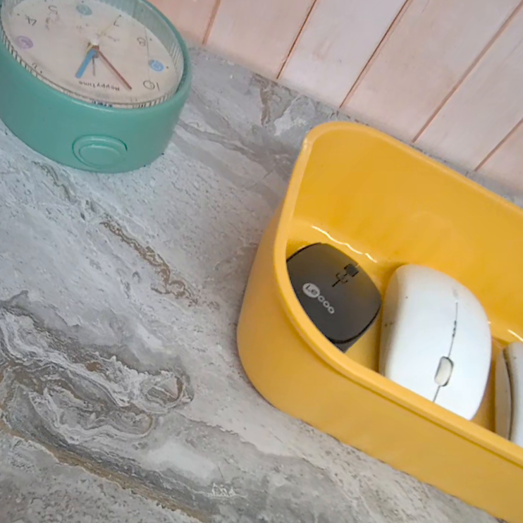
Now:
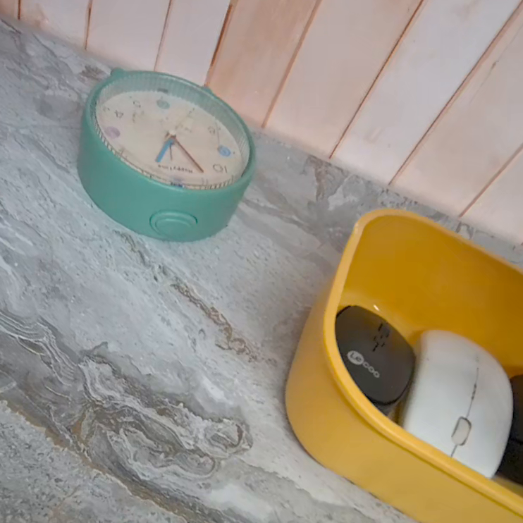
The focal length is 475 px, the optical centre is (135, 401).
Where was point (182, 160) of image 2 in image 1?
[107, 75]
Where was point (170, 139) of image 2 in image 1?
[93, 50]
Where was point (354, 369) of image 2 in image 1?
[310, 307]
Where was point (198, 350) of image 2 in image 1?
[132, 296]
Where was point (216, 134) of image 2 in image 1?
[146, 46]
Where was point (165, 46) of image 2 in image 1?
out of view
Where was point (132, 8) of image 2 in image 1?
out of view
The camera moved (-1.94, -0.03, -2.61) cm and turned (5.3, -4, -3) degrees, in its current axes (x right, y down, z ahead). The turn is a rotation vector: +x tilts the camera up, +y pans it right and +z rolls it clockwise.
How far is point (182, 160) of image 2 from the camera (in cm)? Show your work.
In image 1: (107, 75)
Lens distortion: small, but non-square pixels can throw off triangulation
Estimated depth ≈ 32.0 cm
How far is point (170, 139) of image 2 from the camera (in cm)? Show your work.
In image 1: (93, 50)
Lens distortion: small, but non-square pixels can throw off triangulation
Estimated depth ≈ 32.7 cm
